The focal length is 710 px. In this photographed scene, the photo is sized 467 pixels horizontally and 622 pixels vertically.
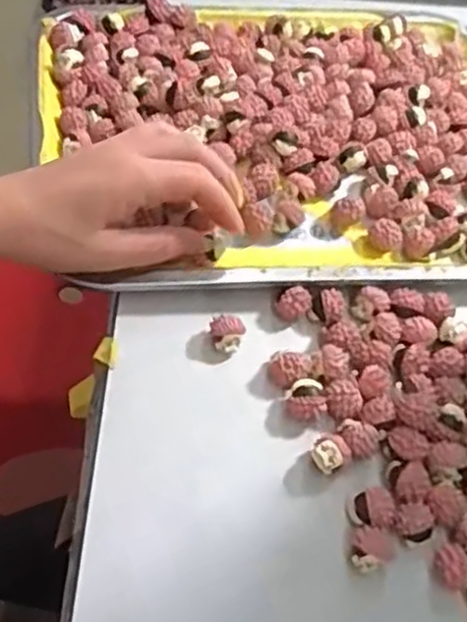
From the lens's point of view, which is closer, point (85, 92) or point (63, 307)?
point (85, 92)

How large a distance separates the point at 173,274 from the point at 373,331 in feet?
0.389

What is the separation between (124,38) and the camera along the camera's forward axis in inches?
20.31

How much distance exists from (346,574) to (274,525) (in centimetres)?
4.0

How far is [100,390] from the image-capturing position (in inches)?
14.97

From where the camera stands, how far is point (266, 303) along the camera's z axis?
42.7 cm

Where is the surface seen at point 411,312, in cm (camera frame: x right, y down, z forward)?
(10.2, 0.1, 43.4)

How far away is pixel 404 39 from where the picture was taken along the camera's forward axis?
571 mm

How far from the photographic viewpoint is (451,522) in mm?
369

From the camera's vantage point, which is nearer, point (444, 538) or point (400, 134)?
point (444, 538)

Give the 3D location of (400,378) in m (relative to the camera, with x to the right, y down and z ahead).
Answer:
(0.089, 0.037, 0.405)

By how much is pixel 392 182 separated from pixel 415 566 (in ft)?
0.792

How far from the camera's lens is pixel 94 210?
1.195ft

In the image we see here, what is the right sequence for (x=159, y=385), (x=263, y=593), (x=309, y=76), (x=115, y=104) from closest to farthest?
(x=263, y=593) < (x=159, y=385) < (x=115, y=104) < (x=309, y=76)

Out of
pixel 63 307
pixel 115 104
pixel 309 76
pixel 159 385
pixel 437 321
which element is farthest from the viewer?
pixel 63 307

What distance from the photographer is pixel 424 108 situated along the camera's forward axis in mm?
525

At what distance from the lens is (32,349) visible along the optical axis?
29.01 inches

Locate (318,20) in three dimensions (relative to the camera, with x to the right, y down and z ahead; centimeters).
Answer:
(6.2, -22.5, 56.0)

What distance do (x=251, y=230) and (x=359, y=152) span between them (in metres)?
0.100

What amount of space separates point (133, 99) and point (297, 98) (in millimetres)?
116

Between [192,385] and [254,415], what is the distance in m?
0.037

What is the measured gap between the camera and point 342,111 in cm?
51.1

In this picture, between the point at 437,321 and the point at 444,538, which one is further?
the point at 437,321
